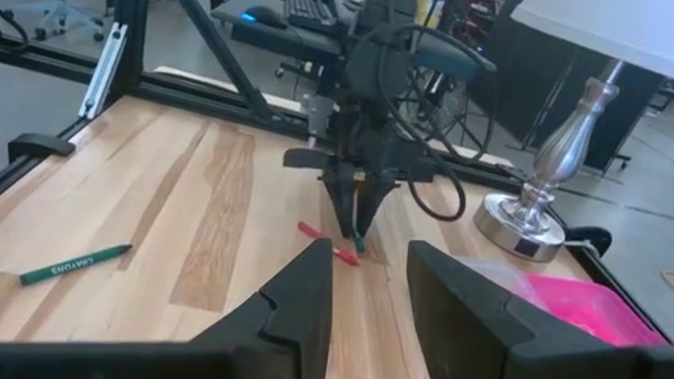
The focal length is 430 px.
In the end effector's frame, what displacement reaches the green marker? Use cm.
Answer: left 22.1, down 13.5, forward 22.2
